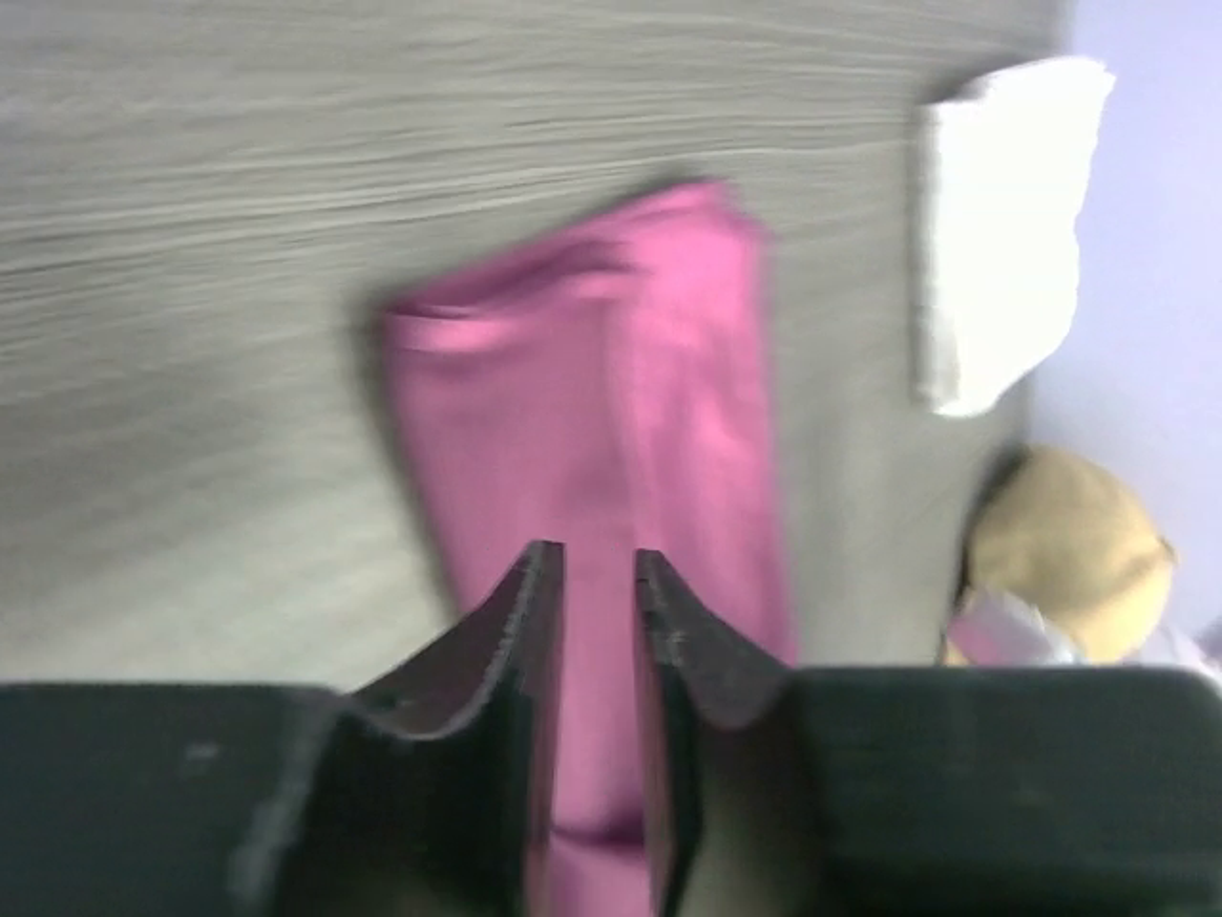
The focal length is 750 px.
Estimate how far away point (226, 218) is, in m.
0.162
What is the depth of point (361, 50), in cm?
17.7
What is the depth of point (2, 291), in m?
0.137
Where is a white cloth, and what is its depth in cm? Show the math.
Position in the image: (1007, 148)
Edges: (965, 416), (1023, 65)
Span in pixels = √((1023 - 965)² + (416 - 65)²) = 356 px
Actual span ≈ 20.8 cm
Distance from the camera = focal length · actual span / span in pixels = 750 · 20.8 / 356 = 43.8 cm
